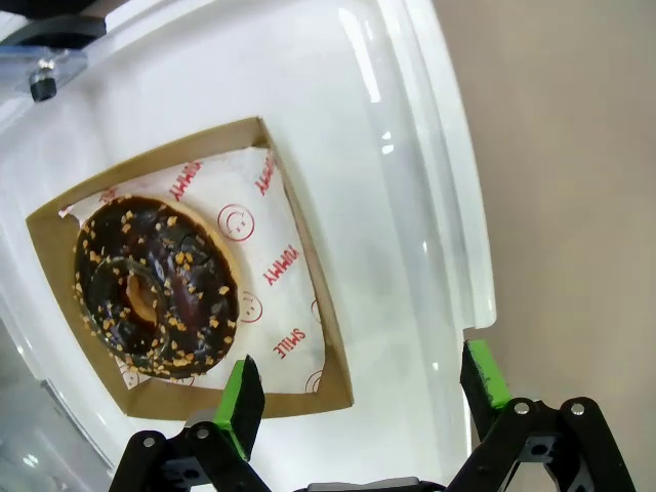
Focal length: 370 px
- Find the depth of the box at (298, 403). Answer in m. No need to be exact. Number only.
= 0.17
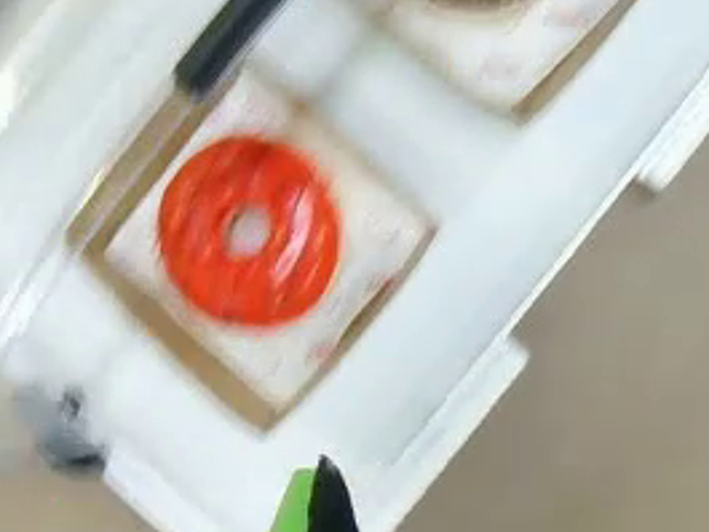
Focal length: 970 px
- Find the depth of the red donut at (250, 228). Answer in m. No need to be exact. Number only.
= 0.46
